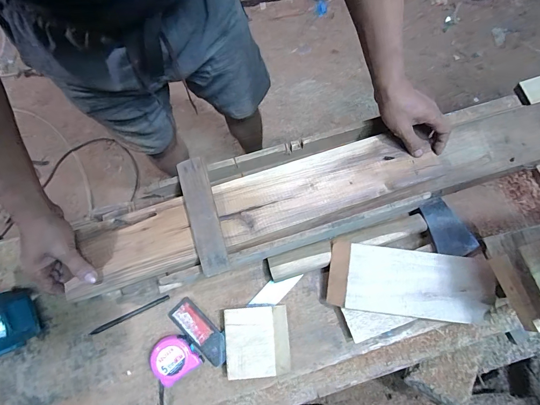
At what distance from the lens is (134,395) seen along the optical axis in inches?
20.70

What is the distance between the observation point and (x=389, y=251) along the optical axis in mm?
520

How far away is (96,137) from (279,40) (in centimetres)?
93.8

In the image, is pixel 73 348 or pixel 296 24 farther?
pixel 296 24

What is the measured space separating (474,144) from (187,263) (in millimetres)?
551

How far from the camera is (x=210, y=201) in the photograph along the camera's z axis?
20.07 inches

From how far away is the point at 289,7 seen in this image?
4.932ft

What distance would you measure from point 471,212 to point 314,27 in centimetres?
126.6

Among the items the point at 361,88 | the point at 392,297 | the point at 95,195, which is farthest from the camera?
the point at 361,88

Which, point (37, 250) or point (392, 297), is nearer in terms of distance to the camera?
point (37, 250)

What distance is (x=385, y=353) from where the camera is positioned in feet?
1.834

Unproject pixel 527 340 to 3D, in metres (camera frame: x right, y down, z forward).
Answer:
(0.589, 0.315, 0.712)

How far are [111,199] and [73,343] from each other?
32.71 inches

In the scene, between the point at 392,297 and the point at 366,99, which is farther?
the point at 366,99

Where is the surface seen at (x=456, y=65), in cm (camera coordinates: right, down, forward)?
(90.4, -66.3, 151.9)

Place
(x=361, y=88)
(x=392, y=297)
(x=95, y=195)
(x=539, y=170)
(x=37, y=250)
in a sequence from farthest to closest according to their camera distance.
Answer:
(x=361, y=88) → (x=95, y=195) → (x=539, y=170) → (x=392, y=297) → (x=37, y=250)

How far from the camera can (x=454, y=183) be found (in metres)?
0.546

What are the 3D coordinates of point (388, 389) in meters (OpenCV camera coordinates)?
(0.321, 0.503, 0.853)

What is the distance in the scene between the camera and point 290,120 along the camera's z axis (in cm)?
138.2

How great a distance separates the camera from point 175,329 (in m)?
0.552

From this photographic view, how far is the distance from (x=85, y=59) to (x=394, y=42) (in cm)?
46.4

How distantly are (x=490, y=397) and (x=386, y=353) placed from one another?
1.931 ft

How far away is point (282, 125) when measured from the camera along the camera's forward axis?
1.367 meters
